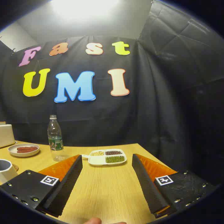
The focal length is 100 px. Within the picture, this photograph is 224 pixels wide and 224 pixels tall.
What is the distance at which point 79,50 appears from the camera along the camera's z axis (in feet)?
2.640

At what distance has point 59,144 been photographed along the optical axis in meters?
0.362

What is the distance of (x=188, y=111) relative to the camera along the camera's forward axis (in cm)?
54.8

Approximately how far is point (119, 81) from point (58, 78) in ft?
1.685

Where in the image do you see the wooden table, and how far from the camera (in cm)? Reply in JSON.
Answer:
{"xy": [106, 190], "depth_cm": 17.5}

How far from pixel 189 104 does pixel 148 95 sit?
0.332m

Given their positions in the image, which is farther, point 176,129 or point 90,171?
point 176,129

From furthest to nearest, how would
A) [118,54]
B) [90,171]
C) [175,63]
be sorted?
[118,54], [175,63], [90,171]

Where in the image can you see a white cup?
[1, 170]

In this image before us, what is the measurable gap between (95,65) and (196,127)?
0.957m

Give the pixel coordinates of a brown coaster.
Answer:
[15, 167]

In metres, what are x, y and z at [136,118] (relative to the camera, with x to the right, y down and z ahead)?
(0.190, 0.054, 0.788)

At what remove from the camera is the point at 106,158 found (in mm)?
350

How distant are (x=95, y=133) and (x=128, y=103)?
360mm

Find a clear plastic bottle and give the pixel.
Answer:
(55, 139)

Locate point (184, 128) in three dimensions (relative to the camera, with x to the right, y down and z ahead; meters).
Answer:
(0.507, 0.121, 0.572)

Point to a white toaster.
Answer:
(0, 135)

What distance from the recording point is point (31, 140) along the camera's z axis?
605 millimetres

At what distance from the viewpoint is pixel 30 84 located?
67.3cm

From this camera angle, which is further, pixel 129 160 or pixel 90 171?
pixel 129 160

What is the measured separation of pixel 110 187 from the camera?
0.606 feet

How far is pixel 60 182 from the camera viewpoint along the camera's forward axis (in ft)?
0.208
